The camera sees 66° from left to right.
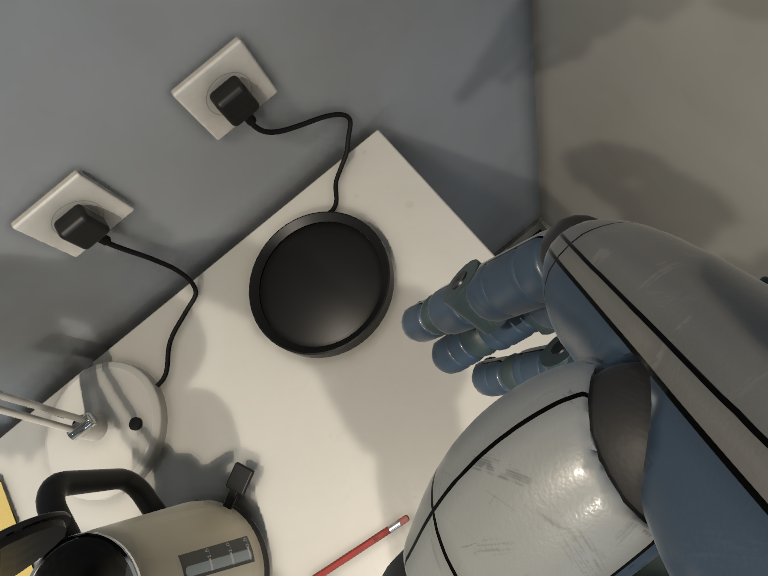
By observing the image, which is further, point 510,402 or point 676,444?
point 510,402

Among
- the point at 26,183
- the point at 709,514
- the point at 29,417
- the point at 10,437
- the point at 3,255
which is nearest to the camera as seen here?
the point at 709,514

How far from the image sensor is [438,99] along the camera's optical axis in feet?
2.738

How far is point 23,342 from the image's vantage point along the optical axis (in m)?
0.703

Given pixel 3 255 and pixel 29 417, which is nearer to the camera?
pixel 3 255

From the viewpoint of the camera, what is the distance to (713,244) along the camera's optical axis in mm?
827

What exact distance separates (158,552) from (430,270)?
0.401 m

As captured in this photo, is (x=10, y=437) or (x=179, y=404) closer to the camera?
(x=179, y=404)

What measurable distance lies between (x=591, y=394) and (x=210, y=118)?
59.5 centimetres

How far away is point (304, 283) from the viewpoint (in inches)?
28.37

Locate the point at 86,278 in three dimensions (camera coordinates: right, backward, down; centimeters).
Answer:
(-34.6, -68.6, -1.1)

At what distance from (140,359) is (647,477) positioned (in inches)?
30.88

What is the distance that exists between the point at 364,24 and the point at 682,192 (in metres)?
0.480

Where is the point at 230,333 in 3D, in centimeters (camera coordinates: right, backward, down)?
(-19.4, -74.6, 5.7)

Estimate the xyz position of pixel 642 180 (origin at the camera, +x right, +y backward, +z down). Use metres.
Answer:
(0.383, -0.875, -0.159)

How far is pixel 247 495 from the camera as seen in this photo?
0.678m

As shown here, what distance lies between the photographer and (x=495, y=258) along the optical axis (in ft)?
0.504

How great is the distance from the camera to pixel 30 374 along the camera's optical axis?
0.755m

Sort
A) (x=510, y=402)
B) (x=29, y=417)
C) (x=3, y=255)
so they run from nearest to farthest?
1. (x=510, y=402)
2. (x=3, y=255)
3. (x=29, y=417)

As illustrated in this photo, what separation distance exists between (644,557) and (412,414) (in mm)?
587

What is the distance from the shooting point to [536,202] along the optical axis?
136.8 centimetres

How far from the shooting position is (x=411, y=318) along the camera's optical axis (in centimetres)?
19.7
